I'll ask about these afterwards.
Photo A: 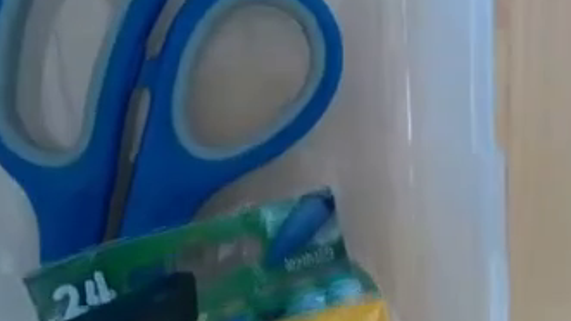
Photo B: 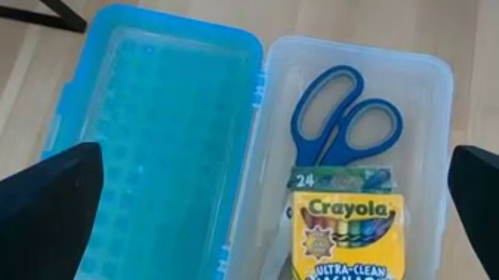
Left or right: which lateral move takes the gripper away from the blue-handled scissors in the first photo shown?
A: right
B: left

A: right

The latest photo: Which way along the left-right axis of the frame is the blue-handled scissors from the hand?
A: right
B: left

A: right

